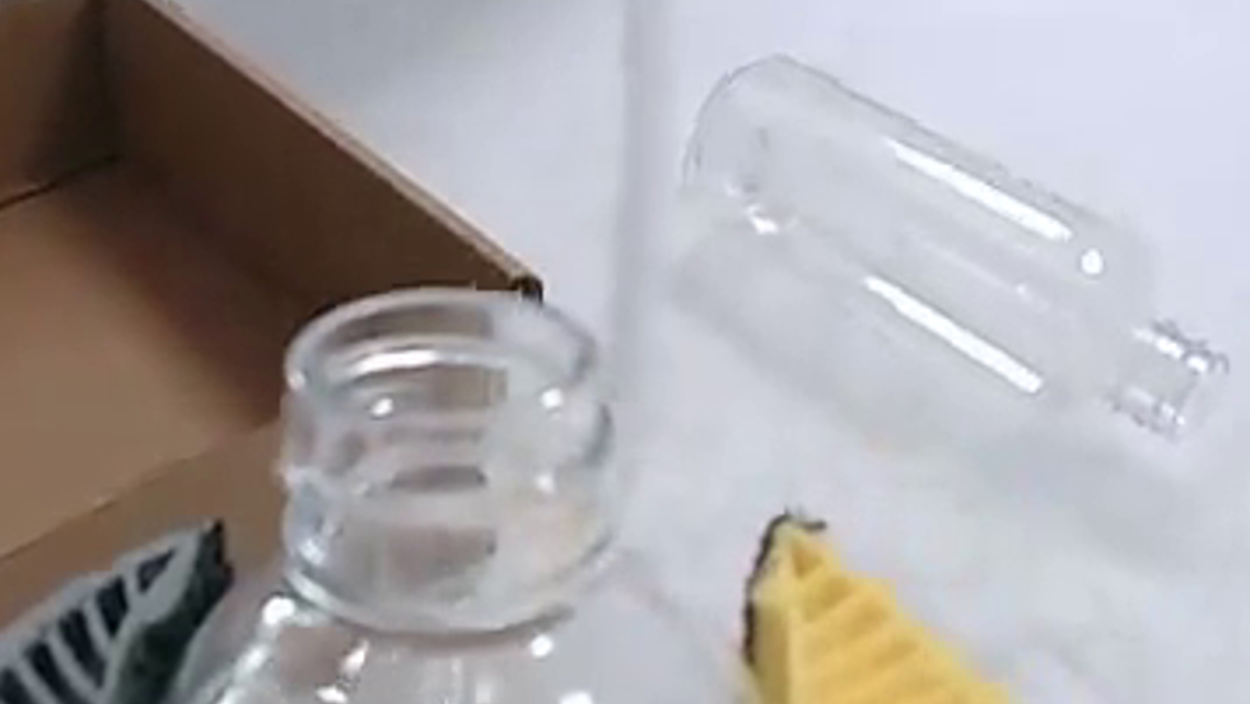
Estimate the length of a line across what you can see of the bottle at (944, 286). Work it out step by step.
True size: about 12.3 cm
Opposite edges: (691, 155), (1198, 418)
Apparent size = sqrt((1198 - 691)^2 + (418 - 155)^2) = 571 px
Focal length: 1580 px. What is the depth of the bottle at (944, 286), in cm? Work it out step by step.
Depth = focal length * true size / apparent size = 1580 * 12.3 / 571 = 34.0 cm
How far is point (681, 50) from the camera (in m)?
0.42
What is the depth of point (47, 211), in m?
0.37
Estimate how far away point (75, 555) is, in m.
0.22
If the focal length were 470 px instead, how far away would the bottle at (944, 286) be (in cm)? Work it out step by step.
Depth = focal length * true size / apparent size = 470 * 12.3 / 571 = 10.1 cm
